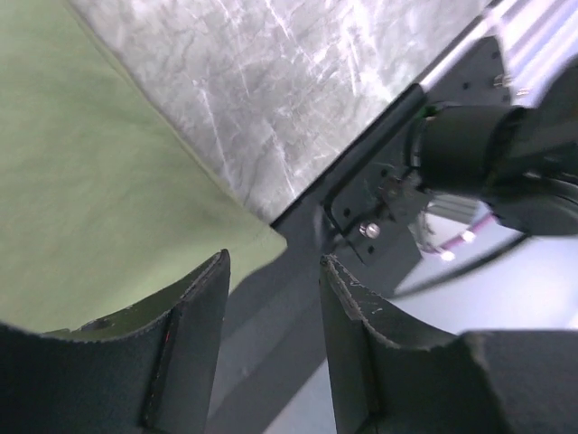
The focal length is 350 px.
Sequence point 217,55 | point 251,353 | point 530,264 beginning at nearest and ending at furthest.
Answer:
point 217,55 → point 251,353 → point 530,264

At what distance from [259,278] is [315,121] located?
0.346ft

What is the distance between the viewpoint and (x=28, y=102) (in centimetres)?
14.9

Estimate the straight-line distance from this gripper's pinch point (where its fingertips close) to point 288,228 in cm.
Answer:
8.2

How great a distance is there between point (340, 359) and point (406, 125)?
0.201 m

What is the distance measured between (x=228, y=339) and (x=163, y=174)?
11.2 cm

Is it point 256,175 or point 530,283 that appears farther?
point 530,283

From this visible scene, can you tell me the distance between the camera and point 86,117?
0.161 metres

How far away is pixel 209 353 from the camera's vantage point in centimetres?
11.5

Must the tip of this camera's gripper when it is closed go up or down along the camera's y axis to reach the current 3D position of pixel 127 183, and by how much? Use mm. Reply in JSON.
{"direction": "up", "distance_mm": 36}

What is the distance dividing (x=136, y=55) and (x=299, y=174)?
11.1 centimetres

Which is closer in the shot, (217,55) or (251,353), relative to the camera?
(217,55)

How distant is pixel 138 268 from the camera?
0.624 feet

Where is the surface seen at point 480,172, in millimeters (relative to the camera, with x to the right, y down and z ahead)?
(116, -28, 212)

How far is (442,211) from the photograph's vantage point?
306mm

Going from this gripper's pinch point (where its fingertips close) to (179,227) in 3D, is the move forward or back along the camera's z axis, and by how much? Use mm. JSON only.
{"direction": "forward", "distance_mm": 46}

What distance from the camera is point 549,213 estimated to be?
16.4 cm

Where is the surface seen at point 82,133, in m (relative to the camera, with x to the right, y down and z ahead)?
(-0.095, -0.040, 0.162)

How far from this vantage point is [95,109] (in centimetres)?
16.2

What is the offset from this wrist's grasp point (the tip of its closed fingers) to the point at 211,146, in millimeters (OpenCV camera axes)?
(-36, -57, 44)

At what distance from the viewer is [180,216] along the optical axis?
0.638 feet

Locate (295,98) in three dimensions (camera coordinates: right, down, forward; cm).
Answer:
(0.5, -7.2, 21.1)

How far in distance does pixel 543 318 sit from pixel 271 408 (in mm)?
418

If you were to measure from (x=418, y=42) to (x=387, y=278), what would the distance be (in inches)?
7.03

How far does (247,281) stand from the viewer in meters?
0.224

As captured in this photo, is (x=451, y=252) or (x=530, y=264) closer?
(x=451, y=252)

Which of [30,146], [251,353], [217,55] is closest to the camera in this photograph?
[30,146]
